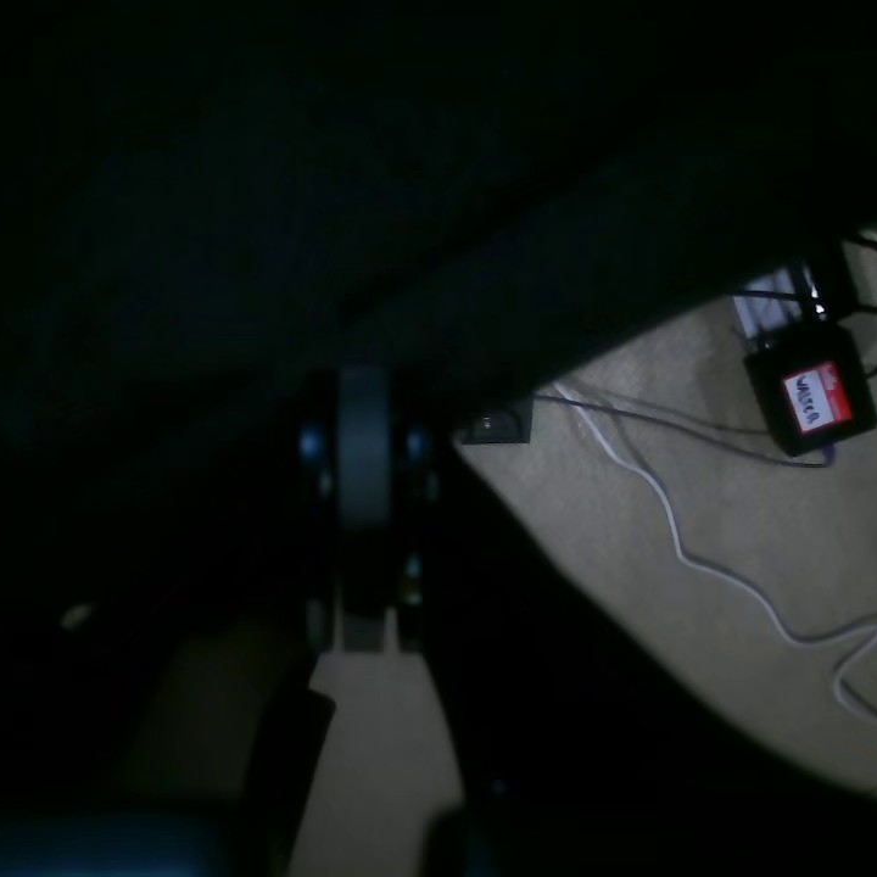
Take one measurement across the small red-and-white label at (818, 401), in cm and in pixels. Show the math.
True size ~ 6.8 cm
Opposite edges: (807, 370), (827, 425)
Size in the image = sqrt((827 - 807)**2 + (425 - 370)**2) = 59 px
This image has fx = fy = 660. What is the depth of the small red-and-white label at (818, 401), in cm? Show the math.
Distance from the camera = focal length * true size / size in the image = 660 * 6.8 / 59 = 76.1 cm
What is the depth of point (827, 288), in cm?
72.9
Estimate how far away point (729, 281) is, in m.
0.106
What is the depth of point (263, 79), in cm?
10.7
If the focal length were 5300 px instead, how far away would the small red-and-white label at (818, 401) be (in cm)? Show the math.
Distance from the camera = focal length * true size / size in the image = 5300 * 6.8 / 59 = 610.8 cm
